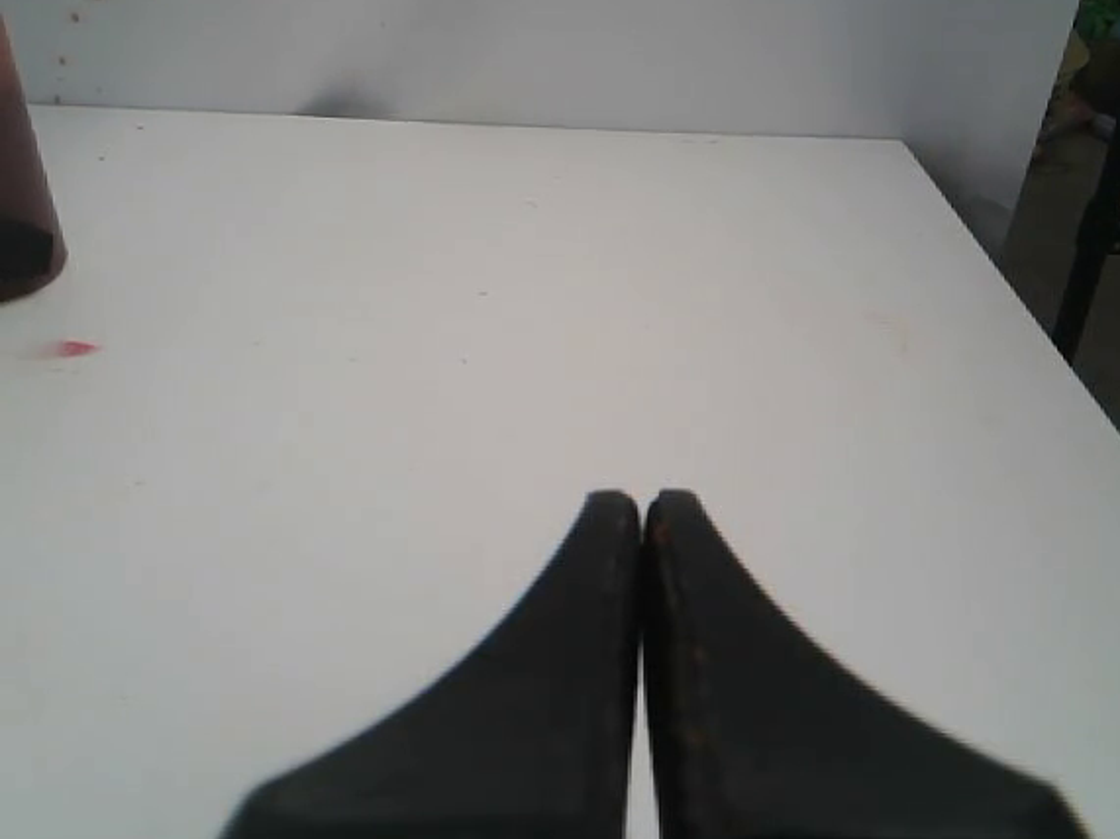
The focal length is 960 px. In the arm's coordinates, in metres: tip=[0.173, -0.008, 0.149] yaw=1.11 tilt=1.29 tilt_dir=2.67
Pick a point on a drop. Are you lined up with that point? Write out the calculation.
Drop: pixel (73, 349)
Going straight down, the gripper lands: below the image
Gap right in the image: about -0.234 m
Gap up in the image: about 0.273 m
Image right, in the arm's axes = (cos(yaw), sin(yaw)) = (cos(1.11), sin(1.11)) = (0.445, 0.896)
Image up, in the arm's axes = (-sin(yaw), cos(yaw)) = (-0.896, 0.445)
Move = gap right * image right + gap up * image up = -0.234 * (0.445, 0.896) + 0.273 * (-0.896, 0.445) = (-0.349, -0.088) m
Goal = tip + move = (0.173, -0.008) + (-0.349, -0.088) = (-0.176, -0.096) m
Distance to move = sqrt((-0.349)^2 + (-0.088)^2) = 0.360 m
Lined up (within 0.02 m)? 0.360 >= 0.02, so no
